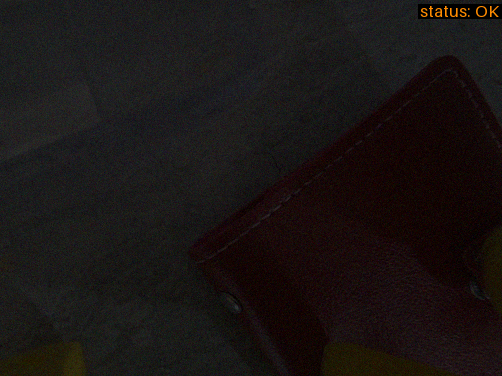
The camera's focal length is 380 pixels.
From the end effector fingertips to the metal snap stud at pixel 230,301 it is 0.017m.
